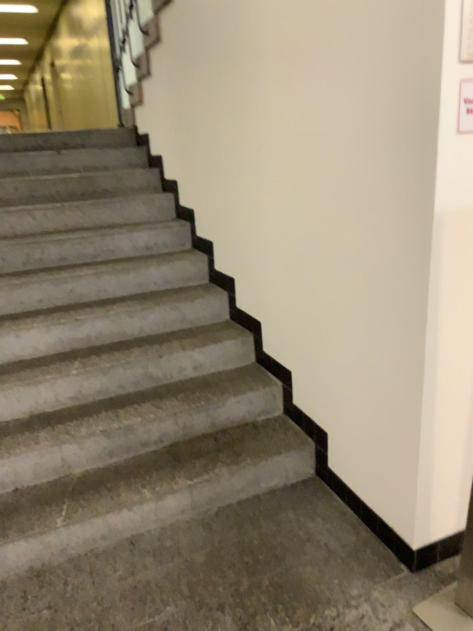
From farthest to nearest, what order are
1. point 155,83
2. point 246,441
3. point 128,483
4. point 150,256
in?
1. point 155,83
2. point 150,256
3. point 246,441
4. point 128,483

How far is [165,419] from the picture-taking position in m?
2.32

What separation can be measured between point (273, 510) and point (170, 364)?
862mm

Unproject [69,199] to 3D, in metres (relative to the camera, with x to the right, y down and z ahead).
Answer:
(-1.13, -0.74, 3.53)

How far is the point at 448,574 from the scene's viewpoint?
5.74 feet

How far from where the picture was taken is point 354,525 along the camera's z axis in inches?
78.6

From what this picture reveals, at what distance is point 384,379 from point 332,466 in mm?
604

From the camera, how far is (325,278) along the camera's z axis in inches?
77.8

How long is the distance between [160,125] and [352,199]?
2.23 metres

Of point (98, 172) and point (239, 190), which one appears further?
point (98, 172)

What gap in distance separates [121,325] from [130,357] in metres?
0.22

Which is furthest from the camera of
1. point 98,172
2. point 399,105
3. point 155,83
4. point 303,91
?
point 98,172

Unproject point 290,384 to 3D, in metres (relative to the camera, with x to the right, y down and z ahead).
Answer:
(0.26, 0.35, 2.43)

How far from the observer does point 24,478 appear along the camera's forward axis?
210cm

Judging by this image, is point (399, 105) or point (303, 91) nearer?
point (399, 105)

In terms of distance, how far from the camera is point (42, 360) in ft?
8.14

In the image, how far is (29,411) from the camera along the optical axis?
2.25 meters

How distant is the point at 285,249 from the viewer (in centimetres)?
223

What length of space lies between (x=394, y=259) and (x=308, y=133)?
62 cm

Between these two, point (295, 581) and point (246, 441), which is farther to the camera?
point (246, 441)

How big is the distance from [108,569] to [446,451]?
1.23 metres

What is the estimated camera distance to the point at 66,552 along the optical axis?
191cm

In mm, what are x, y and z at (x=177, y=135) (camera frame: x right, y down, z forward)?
(-366, -1089, 3279)
